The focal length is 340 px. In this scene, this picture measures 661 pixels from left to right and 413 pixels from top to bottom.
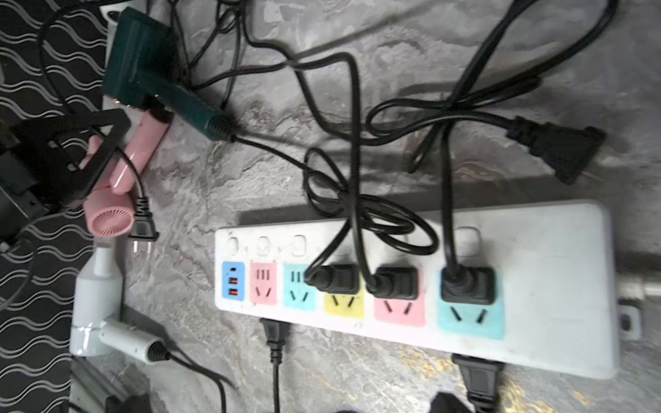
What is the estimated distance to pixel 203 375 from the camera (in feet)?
1.248

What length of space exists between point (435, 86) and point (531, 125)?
7.9cm

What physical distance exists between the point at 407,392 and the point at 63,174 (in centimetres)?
32.6

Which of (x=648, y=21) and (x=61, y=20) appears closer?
(x=648, y=21)

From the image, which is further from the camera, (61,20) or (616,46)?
(61,20)

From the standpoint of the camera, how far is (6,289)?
544 millimetres

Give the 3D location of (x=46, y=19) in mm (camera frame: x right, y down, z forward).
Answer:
(-536, -329, 596)

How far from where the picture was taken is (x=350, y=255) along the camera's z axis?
0.810 ft

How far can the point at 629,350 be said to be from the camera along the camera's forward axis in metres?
0.186

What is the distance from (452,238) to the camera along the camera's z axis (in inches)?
6.52

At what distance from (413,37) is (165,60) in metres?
0.346

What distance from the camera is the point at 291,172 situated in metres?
0.325

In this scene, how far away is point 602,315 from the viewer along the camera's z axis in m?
0.169

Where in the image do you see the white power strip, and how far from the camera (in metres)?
(559, 294), 0.178 metres

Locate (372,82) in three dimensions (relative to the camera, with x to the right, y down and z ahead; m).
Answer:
(0.032, -0.092, 0.282)

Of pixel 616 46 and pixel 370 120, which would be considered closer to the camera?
pixel 616 46

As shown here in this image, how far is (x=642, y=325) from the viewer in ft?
0.606

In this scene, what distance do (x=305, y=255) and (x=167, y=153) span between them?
302 millimetres
